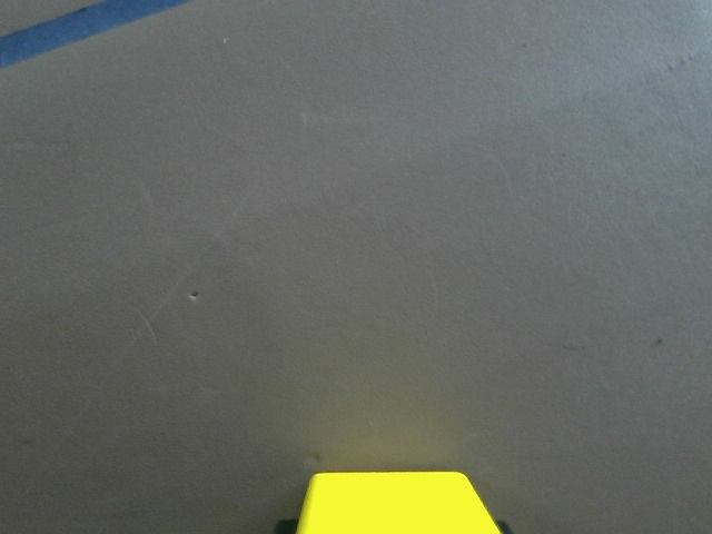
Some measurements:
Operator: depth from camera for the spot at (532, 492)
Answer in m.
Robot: 0.167
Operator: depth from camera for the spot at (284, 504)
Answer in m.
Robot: 0.163
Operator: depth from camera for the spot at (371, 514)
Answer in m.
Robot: 0.130
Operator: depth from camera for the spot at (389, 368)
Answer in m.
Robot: 0.167
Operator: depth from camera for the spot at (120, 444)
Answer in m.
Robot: 0.161
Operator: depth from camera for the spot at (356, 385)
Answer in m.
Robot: 0.166
